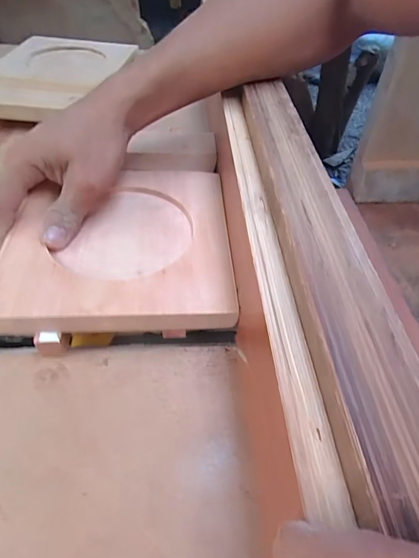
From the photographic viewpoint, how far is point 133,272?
27.6 centimetres

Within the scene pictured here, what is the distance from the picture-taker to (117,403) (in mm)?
242

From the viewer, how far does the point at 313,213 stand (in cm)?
21.2

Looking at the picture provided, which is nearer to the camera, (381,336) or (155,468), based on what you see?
(381,336)

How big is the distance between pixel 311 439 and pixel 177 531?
0.104 meters

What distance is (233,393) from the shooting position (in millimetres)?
243

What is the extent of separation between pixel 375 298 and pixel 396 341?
22mm

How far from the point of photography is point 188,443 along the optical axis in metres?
0.225

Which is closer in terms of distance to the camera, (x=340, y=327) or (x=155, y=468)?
(x=340, y=327)

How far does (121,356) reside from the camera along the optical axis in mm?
267

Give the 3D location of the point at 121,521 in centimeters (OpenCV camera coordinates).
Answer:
(-4.6, 12.7, 19.5)

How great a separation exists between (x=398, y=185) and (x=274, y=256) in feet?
6.462

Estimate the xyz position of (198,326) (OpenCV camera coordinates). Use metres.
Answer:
(-0.008, 0.033, 0.258)

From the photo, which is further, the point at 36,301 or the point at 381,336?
the point at 36,301

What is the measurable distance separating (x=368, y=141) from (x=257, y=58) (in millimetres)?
1679

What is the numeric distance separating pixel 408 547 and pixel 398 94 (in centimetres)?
190.4

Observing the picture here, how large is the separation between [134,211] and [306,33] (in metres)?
0.198

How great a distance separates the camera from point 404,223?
6.261ft

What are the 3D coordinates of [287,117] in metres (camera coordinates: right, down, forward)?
(0.060, -0.124, 0.293)

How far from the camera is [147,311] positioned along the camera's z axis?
246 millimetres

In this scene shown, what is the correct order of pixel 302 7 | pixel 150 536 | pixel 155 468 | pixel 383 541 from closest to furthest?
1. pixel 383 541
2. pixel 150 536
3. pixel 155 468
4. pixel 302 7

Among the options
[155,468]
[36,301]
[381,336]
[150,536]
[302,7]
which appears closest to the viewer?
[381,336]

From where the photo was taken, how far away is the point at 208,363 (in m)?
0.264
